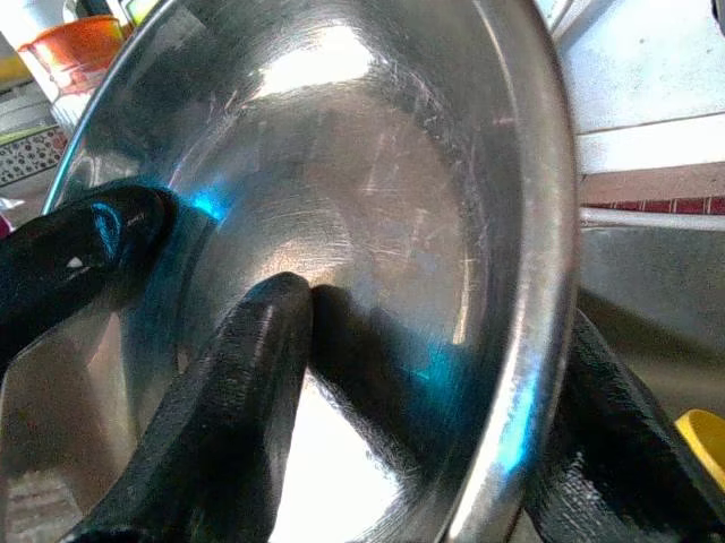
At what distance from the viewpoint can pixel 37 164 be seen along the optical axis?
15.72 inches

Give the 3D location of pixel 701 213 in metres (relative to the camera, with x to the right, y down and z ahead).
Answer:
(0.222, -0.035, 0.294)

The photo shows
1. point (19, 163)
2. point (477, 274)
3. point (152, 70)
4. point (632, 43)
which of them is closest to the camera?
point (477, 274)

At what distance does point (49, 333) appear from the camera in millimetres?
133

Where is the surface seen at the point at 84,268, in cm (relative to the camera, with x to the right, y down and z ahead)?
(-8.1, 0.0, 13.3)

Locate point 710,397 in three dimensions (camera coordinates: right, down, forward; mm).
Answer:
(252, 94, 325)

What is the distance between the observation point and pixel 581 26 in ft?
1.135

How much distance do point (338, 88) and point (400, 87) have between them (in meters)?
0.021

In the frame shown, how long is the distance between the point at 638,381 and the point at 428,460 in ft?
0.124

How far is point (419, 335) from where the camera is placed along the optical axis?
87 millimetres

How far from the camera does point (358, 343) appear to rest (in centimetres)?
9.6

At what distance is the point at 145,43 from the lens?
0.129 metres

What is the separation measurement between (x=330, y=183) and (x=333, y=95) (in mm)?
22

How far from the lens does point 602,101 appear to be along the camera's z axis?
36.4 centimetres

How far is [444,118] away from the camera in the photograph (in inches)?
3.36

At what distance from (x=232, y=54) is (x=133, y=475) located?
4.43 inches

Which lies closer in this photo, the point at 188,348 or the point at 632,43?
the point at 188,348

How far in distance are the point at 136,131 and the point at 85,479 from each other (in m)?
0.110

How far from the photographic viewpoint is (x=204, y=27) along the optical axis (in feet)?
0.408

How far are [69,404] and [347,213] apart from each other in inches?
4.66

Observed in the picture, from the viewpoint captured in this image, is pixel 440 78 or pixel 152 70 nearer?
pixel 440 78

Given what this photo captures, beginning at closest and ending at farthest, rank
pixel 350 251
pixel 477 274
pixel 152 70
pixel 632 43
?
pixel 477 274, pixel 350 251, pixel 152 70, pixel 632 43

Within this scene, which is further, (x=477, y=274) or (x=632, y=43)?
(x=632, y=43)
